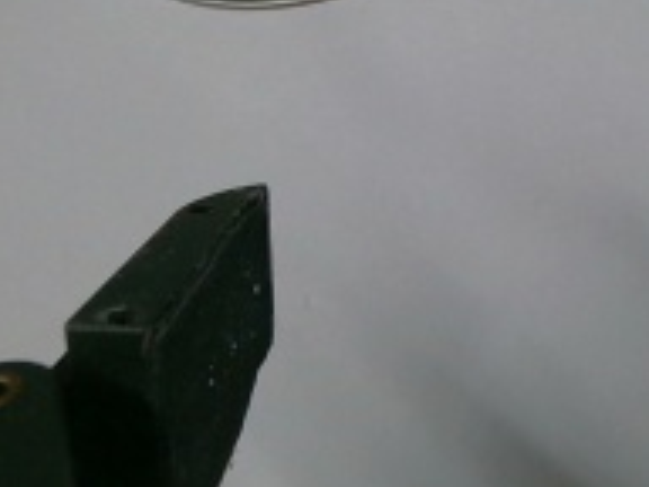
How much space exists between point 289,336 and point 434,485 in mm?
48

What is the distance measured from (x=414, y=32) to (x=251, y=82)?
5.1cm

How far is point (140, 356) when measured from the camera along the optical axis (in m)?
0.070

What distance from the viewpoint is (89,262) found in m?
0.203

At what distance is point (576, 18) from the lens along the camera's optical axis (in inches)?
7.99

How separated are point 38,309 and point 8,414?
0.140 meters

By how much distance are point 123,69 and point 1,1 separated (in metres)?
0.068

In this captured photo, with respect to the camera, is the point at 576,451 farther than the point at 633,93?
No

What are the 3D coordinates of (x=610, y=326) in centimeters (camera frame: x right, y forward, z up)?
(6.3, 15.6, -1.8)

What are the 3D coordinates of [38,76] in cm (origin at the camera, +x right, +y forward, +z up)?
(-9.0, 24.6, 5.4)

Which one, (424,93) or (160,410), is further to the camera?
(424,93)

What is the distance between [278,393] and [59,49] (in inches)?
5.80

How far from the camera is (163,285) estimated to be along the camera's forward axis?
7.8 centimetres

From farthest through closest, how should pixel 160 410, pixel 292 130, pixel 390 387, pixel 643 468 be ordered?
pixel 292 130 > pixel 390 387 > pixel 643 468 > pixel 160 410

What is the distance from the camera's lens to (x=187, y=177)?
0.686ft

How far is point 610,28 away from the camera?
19.8 centimetres

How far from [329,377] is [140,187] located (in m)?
0.081

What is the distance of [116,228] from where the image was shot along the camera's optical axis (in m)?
0.206

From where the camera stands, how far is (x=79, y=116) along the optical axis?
0.761 ft

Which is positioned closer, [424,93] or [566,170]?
[566,170]

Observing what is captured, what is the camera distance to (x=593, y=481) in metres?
0.143

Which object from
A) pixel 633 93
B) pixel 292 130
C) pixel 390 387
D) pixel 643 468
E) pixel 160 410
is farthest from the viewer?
pixel 292 130

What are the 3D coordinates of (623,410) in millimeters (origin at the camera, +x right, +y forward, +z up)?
(62, 147, -35)
